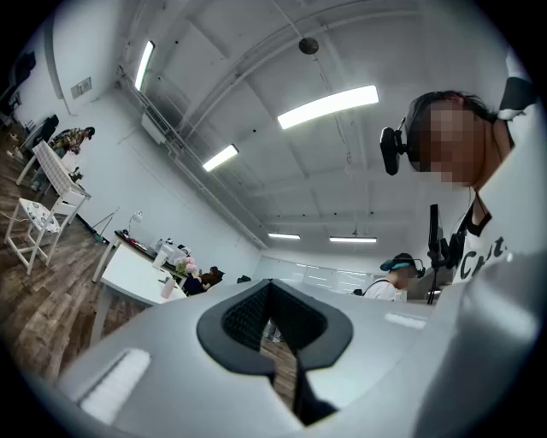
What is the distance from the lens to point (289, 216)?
16.357 feet

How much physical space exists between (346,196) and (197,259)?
493.1 cm

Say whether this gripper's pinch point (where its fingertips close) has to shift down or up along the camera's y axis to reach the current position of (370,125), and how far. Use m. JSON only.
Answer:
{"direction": "up", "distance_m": 1.733}

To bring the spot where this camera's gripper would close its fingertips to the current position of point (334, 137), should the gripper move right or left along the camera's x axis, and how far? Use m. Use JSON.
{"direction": "right", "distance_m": 1.265}

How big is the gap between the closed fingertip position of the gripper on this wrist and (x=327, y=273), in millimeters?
4779

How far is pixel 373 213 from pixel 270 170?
3.370m

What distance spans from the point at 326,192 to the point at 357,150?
1454 mm

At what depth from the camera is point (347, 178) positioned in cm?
280.5

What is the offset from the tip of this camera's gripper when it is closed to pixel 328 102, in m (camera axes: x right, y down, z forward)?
(0.631, -1.345, 0.984)

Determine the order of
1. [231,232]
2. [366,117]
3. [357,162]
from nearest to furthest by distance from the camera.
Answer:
[366,117] < [357,162] < [231,232]

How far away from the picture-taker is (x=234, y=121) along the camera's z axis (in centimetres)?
246.8

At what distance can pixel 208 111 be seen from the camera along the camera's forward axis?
211.3 centimetres

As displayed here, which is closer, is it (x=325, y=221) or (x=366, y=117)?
(x=366, y=117)

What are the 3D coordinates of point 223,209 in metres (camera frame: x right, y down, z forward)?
(-1.588, -0.268, 4.115)

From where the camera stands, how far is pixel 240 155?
333.1cm

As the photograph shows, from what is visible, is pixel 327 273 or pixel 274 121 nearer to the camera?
pixel 274 121

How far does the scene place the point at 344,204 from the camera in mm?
3538

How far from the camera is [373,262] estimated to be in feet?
11.453

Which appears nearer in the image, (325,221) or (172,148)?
(172,148)

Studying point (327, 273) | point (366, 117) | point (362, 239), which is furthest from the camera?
point (327, 273)

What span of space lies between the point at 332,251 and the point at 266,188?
330.3 centimetres

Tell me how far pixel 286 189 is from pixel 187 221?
3209mm

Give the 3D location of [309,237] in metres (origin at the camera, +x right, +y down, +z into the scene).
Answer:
(1.628, 0.859, 5.347)

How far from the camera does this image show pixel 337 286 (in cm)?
364.0

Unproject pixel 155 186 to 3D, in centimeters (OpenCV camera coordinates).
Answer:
(-328.2, -85.7, 286.8)

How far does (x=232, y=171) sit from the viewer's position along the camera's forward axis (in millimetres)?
4010

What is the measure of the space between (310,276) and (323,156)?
3.877m
